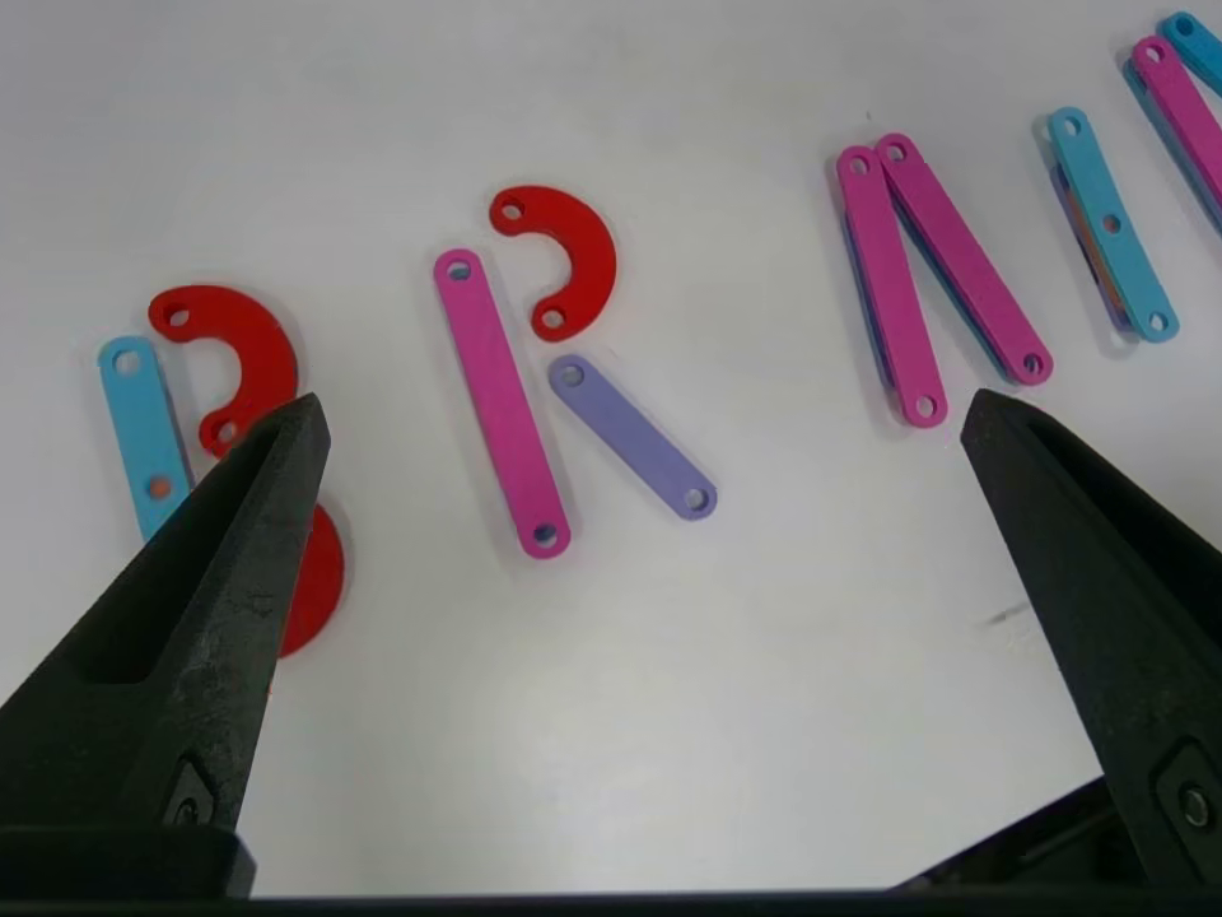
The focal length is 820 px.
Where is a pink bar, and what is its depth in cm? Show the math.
Location: (504, 415)
Opposite edges: (450, 251), (551, 556)
Size in pixels = √((551 − 450)² + (556 − 251)²) = 321 px
Physical size ≈ 13.0 cm
Distance from the camera = focal length × physical size / size in pixels = 820 × 13.0 / 321 = 33.2 cm
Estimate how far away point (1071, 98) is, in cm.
39.7
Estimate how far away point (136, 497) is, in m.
0.301
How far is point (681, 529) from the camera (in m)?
0.334
